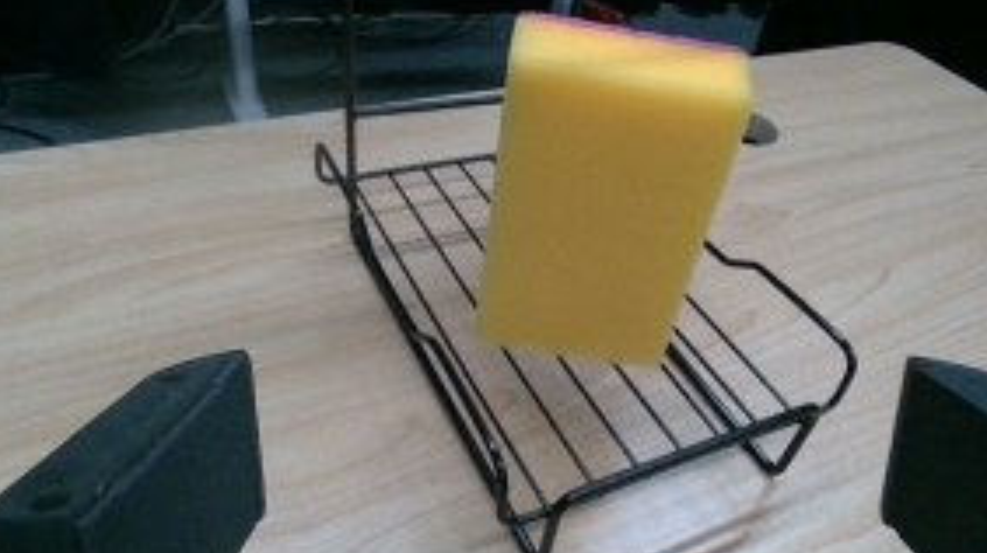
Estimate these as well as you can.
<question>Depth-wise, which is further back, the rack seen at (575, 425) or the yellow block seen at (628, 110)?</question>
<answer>The rack lies farther out.</answer>
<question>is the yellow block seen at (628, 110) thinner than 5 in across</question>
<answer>yes</answer>
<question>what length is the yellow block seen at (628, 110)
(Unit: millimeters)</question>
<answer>Looks like 108 mm.</answer>
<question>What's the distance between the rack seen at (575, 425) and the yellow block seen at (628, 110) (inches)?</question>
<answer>Best guess: 5.3 in.</answer>
